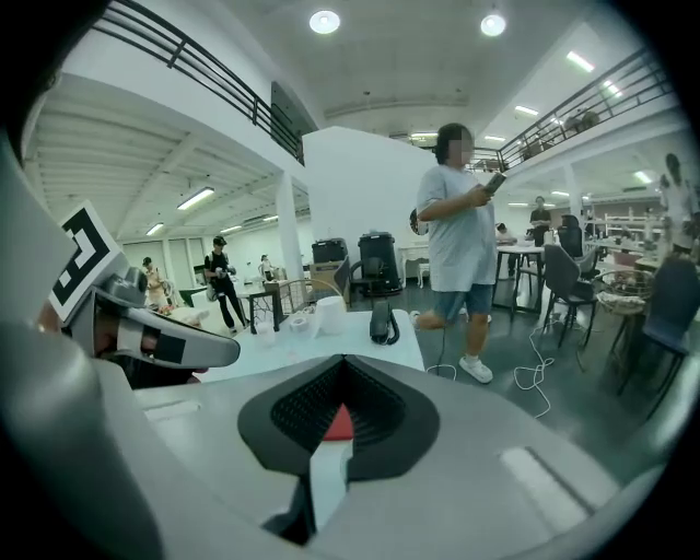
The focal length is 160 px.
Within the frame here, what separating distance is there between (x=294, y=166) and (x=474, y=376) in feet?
12.663

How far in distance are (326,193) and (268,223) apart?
7.379 ft

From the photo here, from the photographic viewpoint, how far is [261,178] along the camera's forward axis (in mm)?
2842

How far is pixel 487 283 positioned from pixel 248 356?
3.633 ft

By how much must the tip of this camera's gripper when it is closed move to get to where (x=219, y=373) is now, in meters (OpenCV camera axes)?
(-0.330, 0.198, 0.225)

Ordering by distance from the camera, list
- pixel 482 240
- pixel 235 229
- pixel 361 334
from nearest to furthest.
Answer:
1. pixel 361 334
2. pixel 482 240
3. pixel 235 229

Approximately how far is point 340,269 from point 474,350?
4.054 ft

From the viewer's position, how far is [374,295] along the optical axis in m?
2.487

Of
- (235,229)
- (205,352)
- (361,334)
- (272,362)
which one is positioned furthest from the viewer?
(235,229)

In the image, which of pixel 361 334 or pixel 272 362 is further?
pixel 361 334

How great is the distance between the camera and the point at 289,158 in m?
2.549

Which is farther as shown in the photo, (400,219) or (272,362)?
(400,219)

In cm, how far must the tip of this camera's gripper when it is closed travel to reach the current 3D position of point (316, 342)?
38.5

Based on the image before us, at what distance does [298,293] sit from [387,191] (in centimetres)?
243.9

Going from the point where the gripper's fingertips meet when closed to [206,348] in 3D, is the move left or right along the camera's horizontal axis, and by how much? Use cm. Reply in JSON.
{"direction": "left", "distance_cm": 10.7}

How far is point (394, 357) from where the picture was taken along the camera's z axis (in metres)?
0.351

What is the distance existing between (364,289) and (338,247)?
2.577ft

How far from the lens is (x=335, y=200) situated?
118.69 inches

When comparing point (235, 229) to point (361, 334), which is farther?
point (235, 229)

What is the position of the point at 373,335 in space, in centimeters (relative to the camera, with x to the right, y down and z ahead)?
(6.5, 14.9, 41.2)

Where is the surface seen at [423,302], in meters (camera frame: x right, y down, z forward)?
(1.026, 0.338, 2.129)

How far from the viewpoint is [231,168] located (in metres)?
2.175

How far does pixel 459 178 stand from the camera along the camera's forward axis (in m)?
0.645

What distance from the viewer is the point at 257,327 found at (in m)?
0.448

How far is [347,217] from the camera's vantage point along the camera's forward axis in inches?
118.81

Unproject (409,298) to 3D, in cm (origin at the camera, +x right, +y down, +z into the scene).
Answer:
(90.0, 30.1, 234.6)

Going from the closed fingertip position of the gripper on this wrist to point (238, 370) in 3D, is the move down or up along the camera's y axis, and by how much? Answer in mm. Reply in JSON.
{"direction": "down", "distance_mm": 186}
